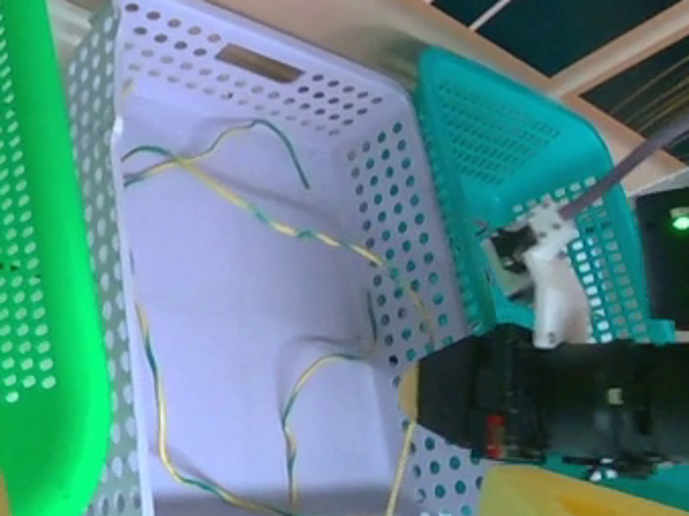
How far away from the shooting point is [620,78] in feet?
2.380

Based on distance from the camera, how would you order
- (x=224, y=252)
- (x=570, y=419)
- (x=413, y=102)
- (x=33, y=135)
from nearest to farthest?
1. (x=33, y=135)
2. (x=570, y=419)
3. (x=224, y=252)
4. (x=413, y=102)

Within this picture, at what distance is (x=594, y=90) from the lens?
0.740 metres

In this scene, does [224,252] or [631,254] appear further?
[631,254]

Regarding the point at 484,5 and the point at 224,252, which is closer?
the point at 224,252

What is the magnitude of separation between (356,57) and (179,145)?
19.9cm

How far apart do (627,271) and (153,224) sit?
1.398ft

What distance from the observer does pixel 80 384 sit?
30.5cm

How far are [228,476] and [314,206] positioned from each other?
217 millimetres

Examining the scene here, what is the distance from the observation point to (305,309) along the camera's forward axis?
21.56 inches

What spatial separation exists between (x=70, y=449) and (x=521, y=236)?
263mm

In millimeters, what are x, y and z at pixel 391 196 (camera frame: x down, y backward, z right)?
(-45, -587, 32)

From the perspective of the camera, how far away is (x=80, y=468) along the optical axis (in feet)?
0.957

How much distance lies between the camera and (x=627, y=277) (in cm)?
71.7

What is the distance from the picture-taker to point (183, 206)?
0.503 meters

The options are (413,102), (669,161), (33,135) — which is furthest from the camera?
(669,161)

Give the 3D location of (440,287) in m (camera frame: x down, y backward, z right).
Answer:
(0.019, -0.546, 0.061)

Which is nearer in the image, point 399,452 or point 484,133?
point 399,452

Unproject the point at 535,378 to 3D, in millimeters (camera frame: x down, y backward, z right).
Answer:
(59, -420, 93)

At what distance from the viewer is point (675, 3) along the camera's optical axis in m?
0.645

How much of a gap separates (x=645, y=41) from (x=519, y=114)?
0.115 m

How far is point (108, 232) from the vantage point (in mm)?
382

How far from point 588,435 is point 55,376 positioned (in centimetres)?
25.0
